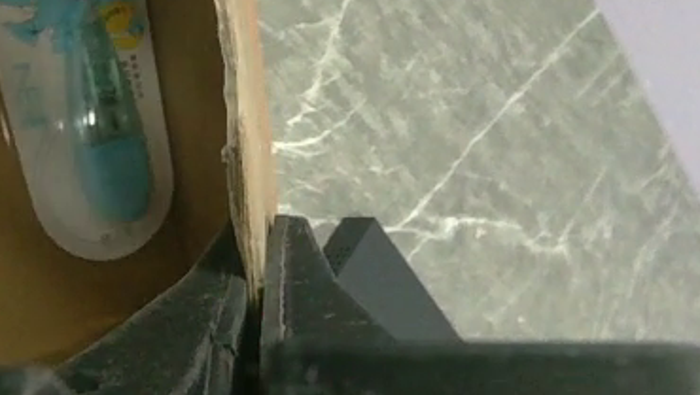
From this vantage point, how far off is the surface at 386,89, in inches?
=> 19.6 in
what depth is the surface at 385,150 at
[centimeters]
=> 49.5 cm
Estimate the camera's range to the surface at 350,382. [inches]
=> 1.4 in
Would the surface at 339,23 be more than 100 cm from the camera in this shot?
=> no
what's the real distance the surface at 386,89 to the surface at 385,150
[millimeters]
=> 37 mm
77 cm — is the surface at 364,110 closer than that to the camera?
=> yes
